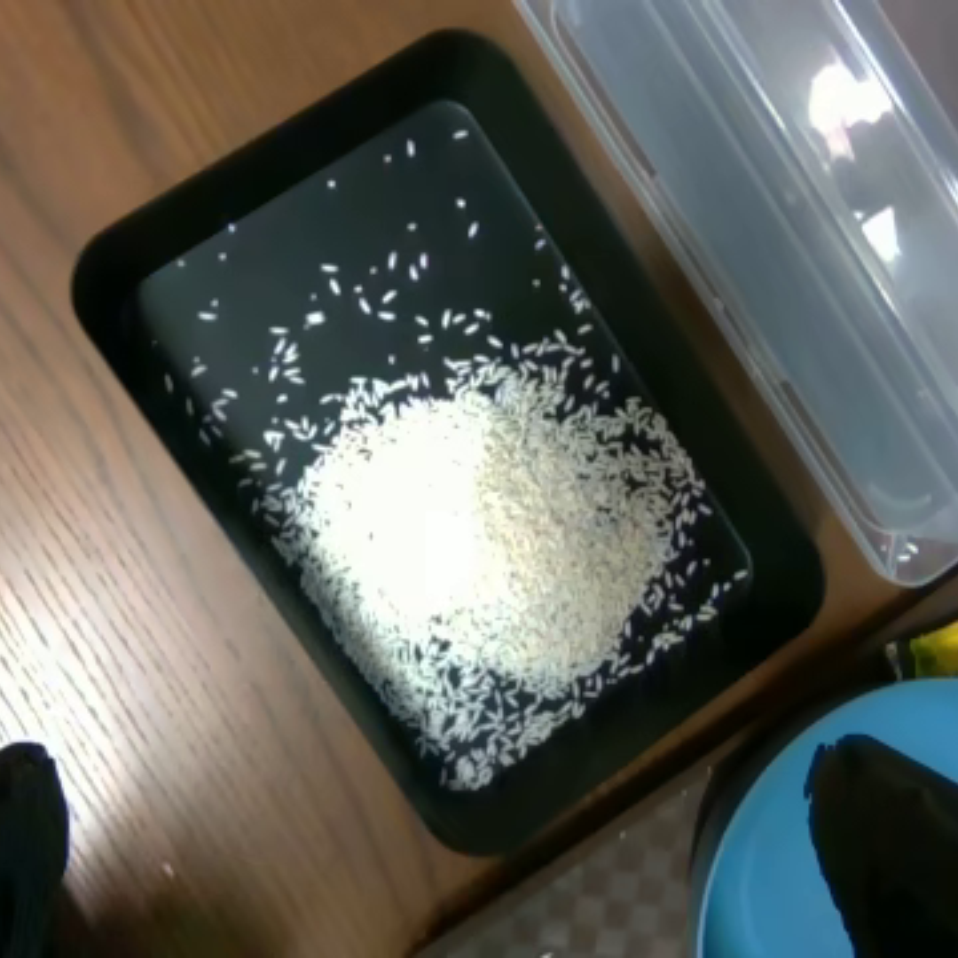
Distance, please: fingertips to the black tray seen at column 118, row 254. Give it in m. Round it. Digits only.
0.29
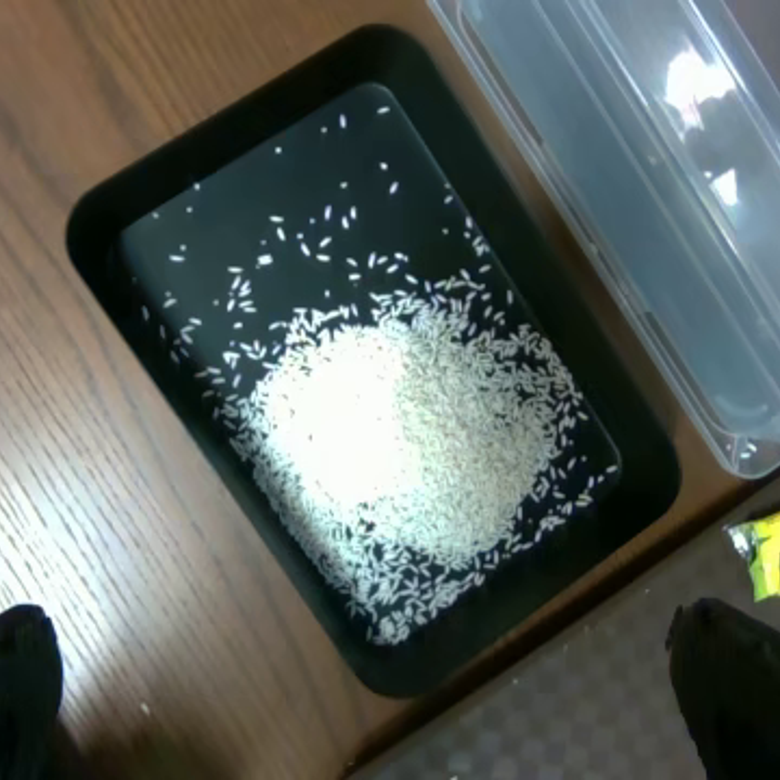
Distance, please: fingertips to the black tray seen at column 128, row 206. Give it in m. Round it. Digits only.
0.29
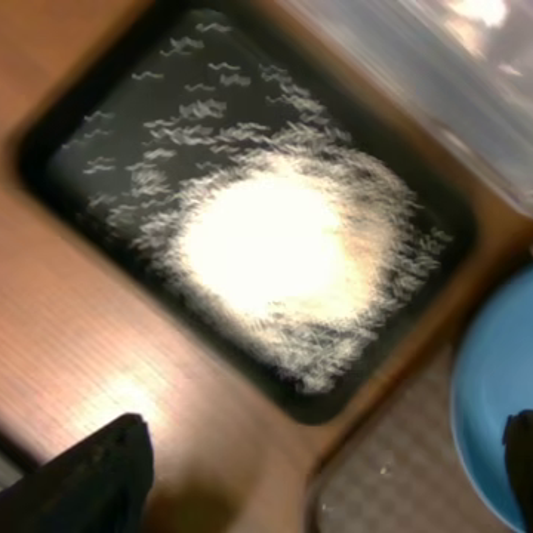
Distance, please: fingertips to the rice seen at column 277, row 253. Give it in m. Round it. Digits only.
0.25
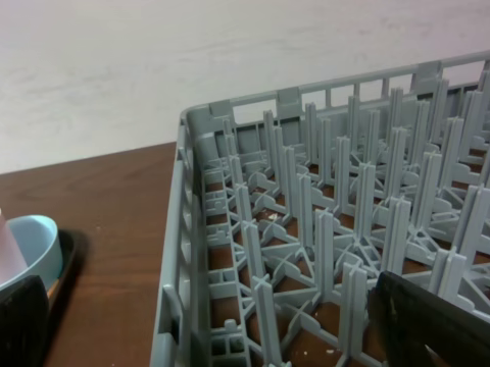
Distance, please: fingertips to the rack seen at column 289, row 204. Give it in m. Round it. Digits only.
0.28
